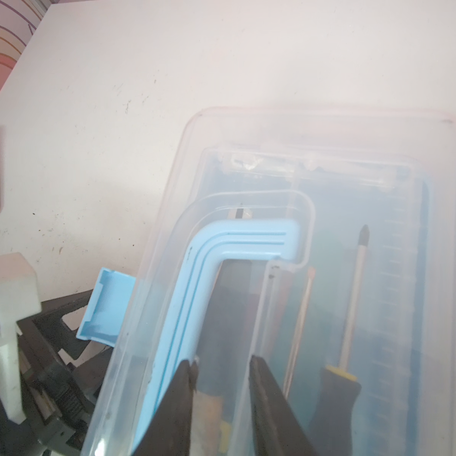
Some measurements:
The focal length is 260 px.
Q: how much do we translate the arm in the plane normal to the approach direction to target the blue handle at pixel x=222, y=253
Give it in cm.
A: 0.5 centimetres right and 1.3 centimetres up
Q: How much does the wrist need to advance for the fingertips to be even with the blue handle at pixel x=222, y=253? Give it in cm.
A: 5.6 centimetres
